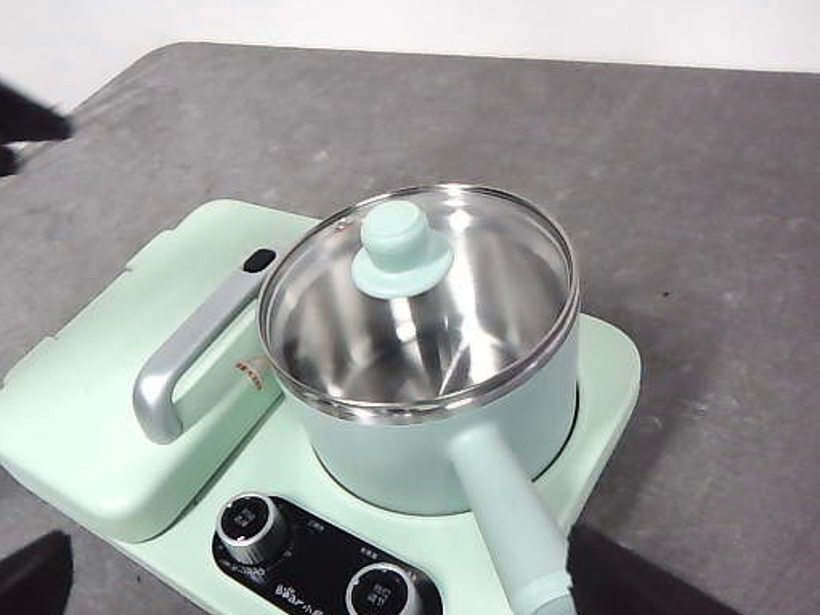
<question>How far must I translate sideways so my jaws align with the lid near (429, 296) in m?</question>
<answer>Right 0.052 m</answer>
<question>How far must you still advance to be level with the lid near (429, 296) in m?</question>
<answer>0.231 m</answer>
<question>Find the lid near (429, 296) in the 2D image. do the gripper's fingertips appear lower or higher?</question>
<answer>Lower</answer>
